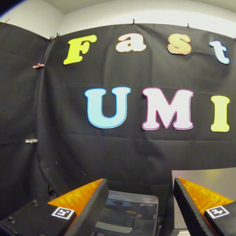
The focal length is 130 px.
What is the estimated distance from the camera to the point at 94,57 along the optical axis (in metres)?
0.972

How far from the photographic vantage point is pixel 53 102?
102.2cm

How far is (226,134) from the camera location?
0.737 m

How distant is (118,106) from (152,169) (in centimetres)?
54.0

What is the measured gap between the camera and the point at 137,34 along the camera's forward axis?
0.906 m

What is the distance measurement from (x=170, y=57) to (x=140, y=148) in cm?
78.4

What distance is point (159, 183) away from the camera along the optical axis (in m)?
0.801

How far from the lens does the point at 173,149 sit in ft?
2.632

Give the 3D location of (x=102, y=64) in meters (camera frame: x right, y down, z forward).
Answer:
(-0.135, -0.469, 0.948)

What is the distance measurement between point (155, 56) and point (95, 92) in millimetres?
526

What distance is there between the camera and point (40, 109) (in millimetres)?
1037

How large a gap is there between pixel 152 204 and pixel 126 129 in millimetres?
549

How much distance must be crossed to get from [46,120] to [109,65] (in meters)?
0.715

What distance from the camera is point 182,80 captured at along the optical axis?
2.702ft

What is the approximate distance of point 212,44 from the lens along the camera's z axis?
0.796 meters

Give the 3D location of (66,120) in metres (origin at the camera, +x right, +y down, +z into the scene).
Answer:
(-0.391, 0.017, 0.974)

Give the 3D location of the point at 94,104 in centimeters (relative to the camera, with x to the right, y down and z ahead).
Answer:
(-17.0, -10.8, 93.2)

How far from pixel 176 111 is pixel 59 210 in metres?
0.873
